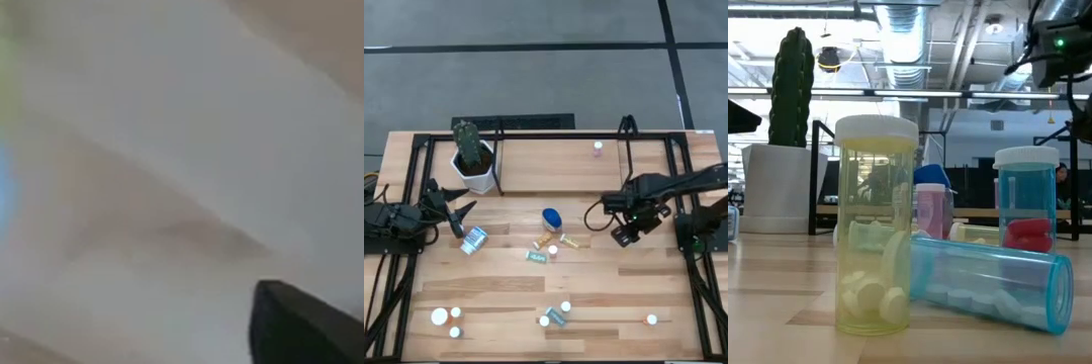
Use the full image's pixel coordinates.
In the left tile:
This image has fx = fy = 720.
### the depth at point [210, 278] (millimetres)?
around 208 millimetres

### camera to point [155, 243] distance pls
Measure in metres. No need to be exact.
around 0.20 metres

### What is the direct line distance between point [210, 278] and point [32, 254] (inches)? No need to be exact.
around 2 inches

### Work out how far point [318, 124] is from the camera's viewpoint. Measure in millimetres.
around 181 millimetres

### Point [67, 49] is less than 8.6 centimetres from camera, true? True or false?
false

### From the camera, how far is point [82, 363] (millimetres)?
around 221 millimetres

